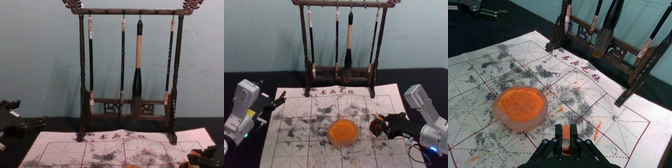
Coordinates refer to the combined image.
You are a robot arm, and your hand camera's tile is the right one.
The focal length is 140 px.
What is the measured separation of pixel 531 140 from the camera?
9.00 inches

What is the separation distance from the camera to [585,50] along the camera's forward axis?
0.436 meters

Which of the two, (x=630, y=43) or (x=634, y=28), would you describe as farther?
(x=630, y=43)

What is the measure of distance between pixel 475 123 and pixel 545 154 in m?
0.184

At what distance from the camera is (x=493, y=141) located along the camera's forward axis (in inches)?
8.74

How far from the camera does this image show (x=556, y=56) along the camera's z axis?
0.402 meters

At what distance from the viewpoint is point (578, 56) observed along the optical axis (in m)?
0.407

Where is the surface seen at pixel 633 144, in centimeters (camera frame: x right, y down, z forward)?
(12.9, 10.6, 23.8)

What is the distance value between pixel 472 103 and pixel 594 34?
32.2cm

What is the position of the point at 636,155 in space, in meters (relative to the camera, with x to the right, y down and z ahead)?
(0.127, 0.118, 0.225)

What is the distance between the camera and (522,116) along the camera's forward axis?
23.8cm

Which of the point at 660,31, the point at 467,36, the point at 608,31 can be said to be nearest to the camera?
the point at 608,31

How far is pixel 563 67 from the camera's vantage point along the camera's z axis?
368mm

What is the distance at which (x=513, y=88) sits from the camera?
281mm

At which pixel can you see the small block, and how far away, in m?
(566, 130), 0.150 m

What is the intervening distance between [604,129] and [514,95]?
0.180 metres

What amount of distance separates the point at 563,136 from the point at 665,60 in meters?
0.352

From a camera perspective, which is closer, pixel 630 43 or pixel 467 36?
pixel 630 43
